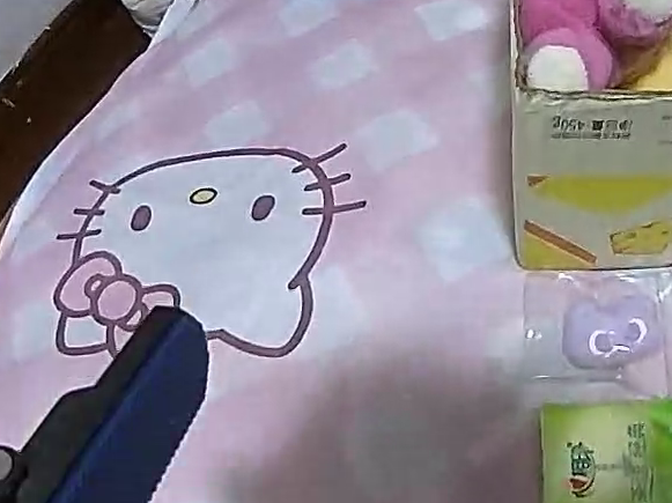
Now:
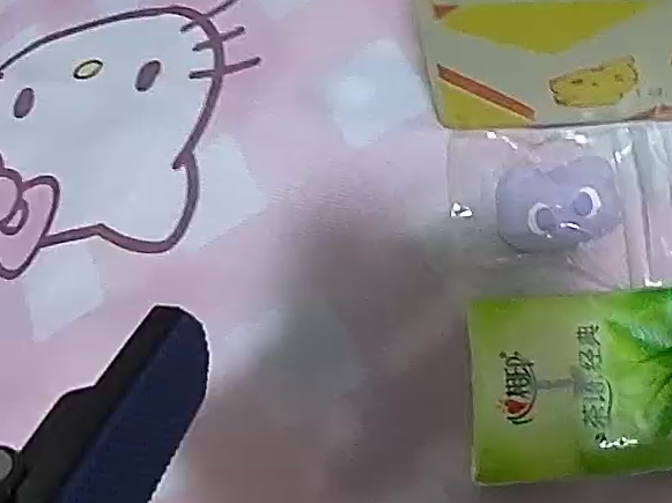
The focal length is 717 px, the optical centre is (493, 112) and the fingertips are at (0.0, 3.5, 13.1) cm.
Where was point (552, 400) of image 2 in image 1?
[607, 479]
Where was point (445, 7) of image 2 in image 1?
[537, 178]
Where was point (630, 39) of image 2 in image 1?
out of view
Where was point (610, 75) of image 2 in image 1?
[657, 231]
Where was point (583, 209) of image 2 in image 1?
[632, 336]
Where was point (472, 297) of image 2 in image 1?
[543, 402]
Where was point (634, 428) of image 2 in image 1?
[670, 502]
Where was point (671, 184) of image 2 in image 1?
out of view
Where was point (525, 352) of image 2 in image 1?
[587, 442]
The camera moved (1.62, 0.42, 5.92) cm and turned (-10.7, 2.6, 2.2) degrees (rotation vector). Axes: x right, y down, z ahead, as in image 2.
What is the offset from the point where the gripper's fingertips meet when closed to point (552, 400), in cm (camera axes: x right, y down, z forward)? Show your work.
In image 1: (607, 479)
Lens distortion: too large to triangulate
Estimated depth: about 17.9 cm
Right of the camera: about 1.6 cm
Down from the camera: about 7.7 cm
From the fingertips = (right, down, depth) - fingertips = (1.6, 7.7, 17.9) - (0.0, 3.5, 13.1) = (1.6, 4.2, 4.8) cm
Between the fingers? no
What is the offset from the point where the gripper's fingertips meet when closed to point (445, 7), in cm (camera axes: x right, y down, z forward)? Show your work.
In image 1: (537, 178)
Lens distortion: small
Corrected for the turn = (537, 178) rotated by (10.7, -2.6, -2.2) degrees = (504, 43)
Parallax in x = 504 - 445 = 59 px
Pixels from centre = 504 - 493 = 11 px
Depth = (focal length * move right - pixels from centre * move ahead) / parallax = (717 * 1.62 - 11 * 5.92) / 59 = (1161.54 - 65.12) / 59 = 1096.42 / 59 = 18.6 cm
Right of the camera = (x - centre x) * depth / focal length = (445 - 493) * 18.6 / 717 = -1.2 cm
Down from the camera = (y - centre y) * depth / focal length = (7 - 112) * 18.6 / 717 = -2.7 cm
From the fingertips = (right, down, depth) - fingertips = (-1.2, -2.7, 18.6) - (0.0, 3.5, 13.1) = (-1.2, -6.2, 5.5) cm
Between the fingers? no
